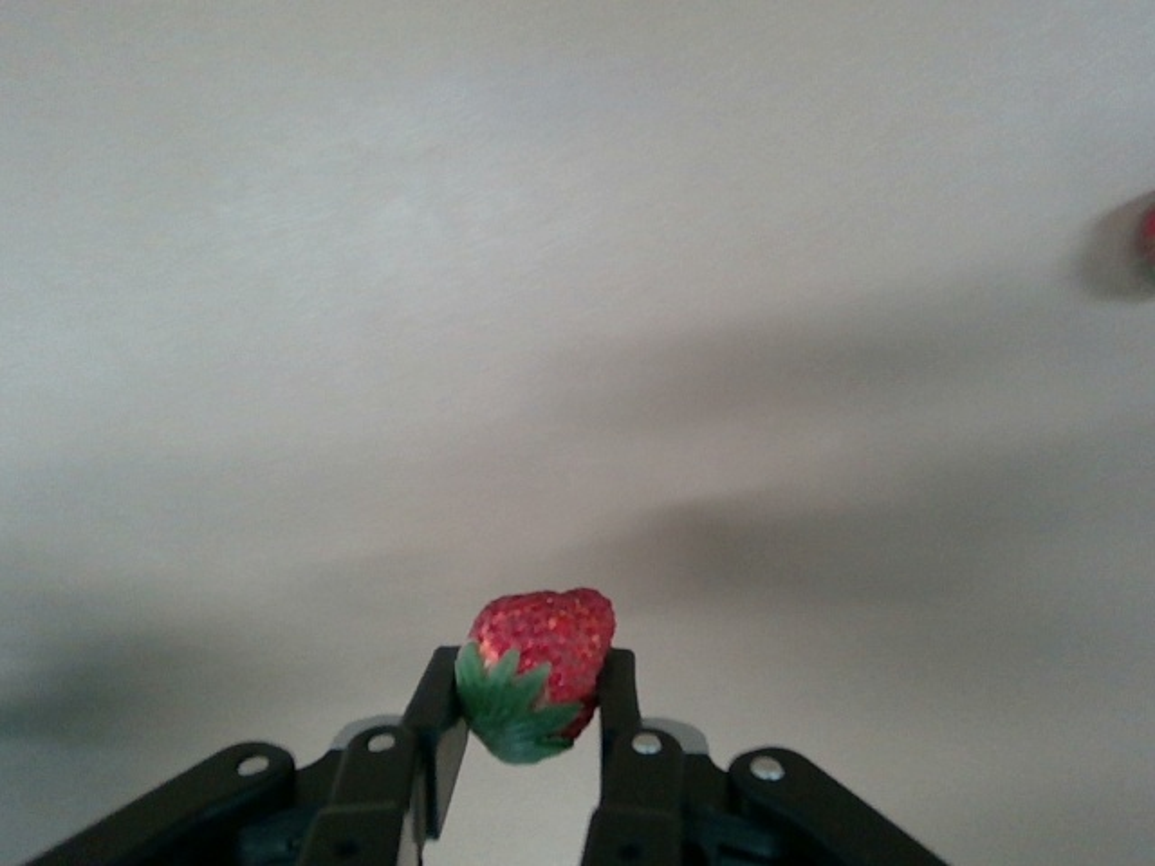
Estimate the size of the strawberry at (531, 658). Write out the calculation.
True size: about 3.4 cm
Opposite edges: (506, 762), (548, 592)
Apparent size = sqrt((548 - 506)^2 + (762 - 592)^2) = 175 px
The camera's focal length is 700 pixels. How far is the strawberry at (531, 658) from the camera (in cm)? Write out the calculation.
Distance from the camera = focal length * true size / apparent size = 700 * 3.4 / 175 = 13.6 cm
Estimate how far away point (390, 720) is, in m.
0.12
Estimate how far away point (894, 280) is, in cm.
23.1
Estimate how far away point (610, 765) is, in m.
0.11
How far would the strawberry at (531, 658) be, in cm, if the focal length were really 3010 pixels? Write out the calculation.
Distance from the camera = focal length * true size / apparent size = 3010 * 3.4 / 175 = 58.5 cm
